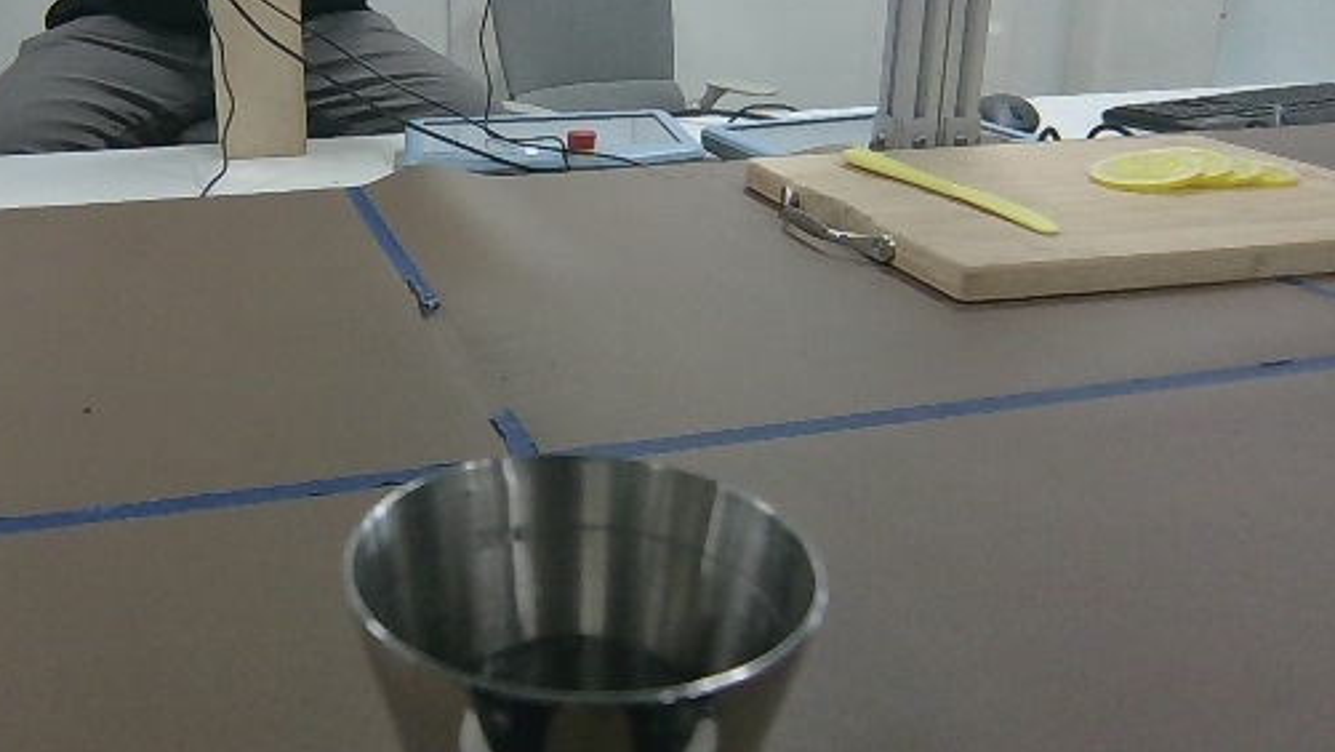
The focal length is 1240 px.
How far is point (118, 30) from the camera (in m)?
1.580
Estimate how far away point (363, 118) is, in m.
1.591
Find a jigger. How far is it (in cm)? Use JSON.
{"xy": [590, 625], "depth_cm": 14.4}
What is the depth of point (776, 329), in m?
0.527
